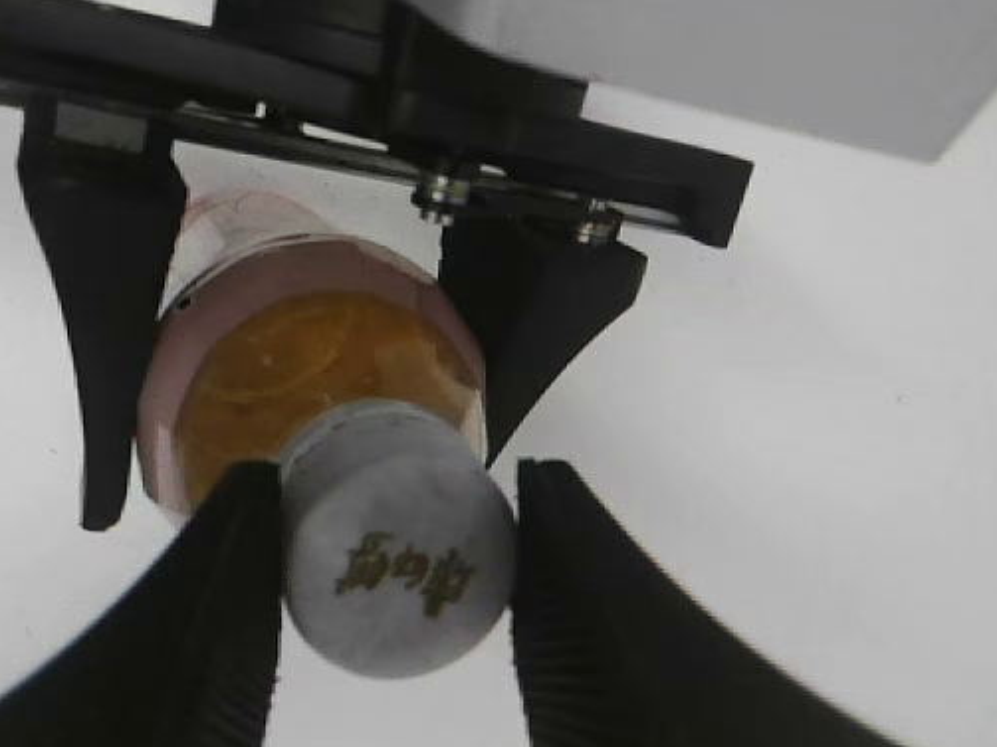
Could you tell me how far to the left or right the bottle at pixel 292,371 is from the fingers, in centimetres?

Left: 1.6 centimetres.

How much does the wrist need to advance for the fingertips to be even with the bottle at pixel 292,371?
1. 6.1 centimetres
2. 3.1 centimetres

2. 3.1 centimetres

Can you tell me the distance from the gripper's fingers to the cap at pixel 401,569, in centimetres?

1.0 centimetres.

